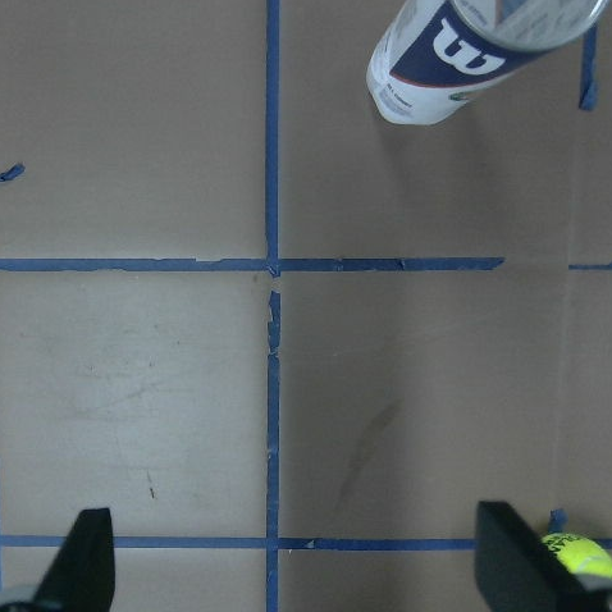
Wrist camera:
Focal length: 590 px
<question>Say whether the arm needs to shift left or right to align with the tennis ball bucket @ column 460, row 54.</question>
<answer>Right</answer>
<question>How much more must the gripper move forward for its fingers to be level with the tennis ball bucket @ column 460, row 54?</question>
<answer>14.4 centimeters</answer>
